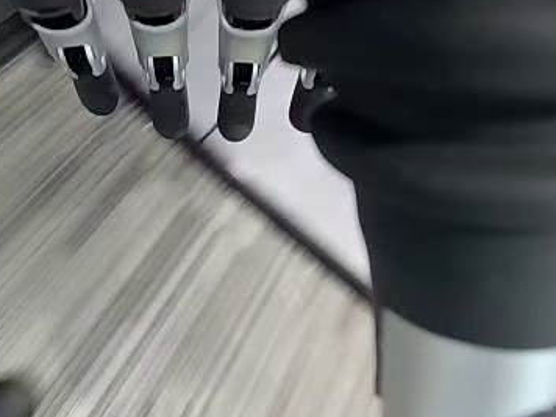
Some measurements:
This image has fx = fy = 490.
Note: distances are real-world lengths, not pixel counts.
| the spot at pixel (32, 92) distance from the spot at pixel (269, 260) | 17 in. |
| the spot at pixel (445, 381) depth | 3 in. |
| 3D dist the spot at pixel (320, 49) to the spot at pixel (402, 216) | 1 in. |
